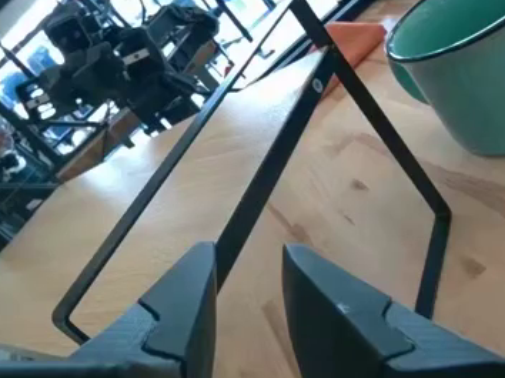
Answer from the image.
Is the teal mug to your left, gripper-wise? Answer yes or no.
no
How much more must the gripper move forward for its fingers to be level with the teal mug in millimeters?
178
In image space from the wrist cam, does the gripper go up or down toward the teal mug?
up
